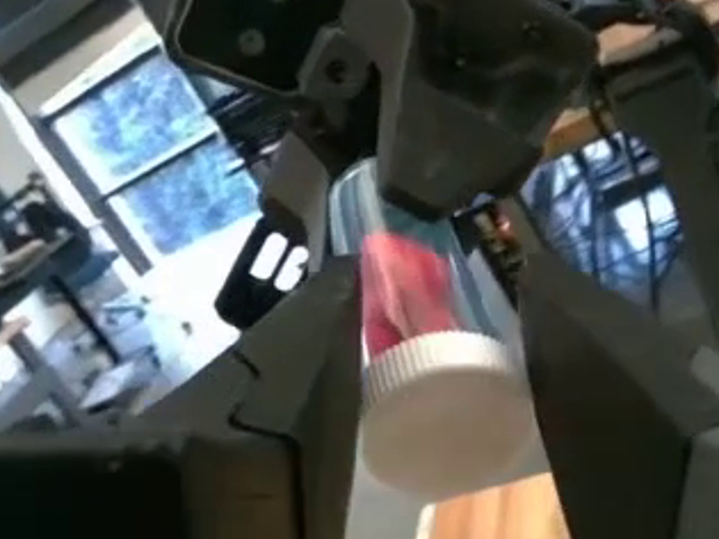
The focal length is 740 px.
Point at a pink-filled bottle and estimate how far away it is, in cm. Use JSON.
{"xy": [446, 428], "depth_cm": 10.0}
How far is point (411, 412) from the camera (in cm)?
9.8
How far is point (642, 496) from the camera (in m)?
0.065
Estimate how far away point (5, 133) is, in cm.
483.3
